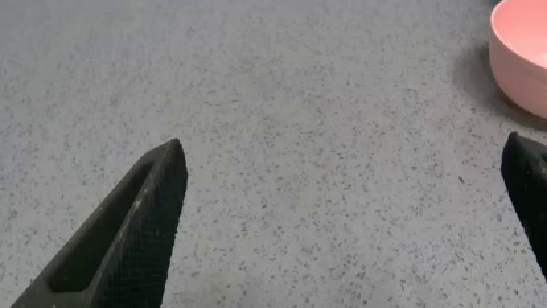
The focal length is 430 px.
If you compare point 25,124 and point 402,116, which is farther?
point 25,124

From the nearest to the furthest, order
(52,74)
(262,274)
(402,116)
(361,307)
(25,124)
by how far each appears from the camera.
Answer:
(361,307) < (262,274) < (402,116) < (25,124) < (52,74)

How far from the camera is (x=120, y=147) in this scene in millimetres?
375

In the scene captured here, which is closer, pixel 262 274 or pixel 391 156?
pixel 262 274

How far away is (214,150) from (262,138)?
0.041 m

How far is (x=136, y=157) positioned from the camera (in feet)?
1.197

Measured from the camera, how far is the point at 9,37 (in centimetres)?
53.0

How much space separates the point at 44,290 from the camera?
77 mm

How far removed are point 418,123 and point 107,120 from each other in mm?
280

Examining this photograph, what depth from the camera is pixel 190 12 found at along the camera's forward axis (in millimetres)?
545

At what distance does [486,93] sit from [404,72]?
81 millimetres

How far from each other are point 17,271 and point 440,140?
0.328 m

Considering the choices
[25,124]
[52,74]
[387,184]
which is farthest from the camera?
[52,74]

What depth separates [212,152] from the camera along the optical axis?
1.185 feet

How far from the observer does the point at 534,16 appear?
390 mm

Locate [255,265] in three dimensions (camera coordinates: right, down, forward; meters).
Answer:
(-0.011, 0.073, 0.281)

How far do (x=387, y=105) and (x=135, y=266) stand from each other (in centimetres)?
33.6

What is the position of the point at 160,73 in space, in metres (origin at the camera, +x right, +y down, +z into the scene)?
(-0.114, -0.082, 0.452)

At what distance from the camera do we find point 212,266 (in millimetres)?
284

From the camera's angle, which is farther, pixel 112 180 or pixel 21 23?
pixel 21 23

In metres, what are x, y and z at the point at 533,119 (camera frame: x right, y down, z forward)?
(0.231, -0.031, 0.360)

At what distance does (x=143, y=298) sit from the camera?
0.090 meters

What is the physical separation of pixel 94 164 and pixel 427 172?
0.269 meters
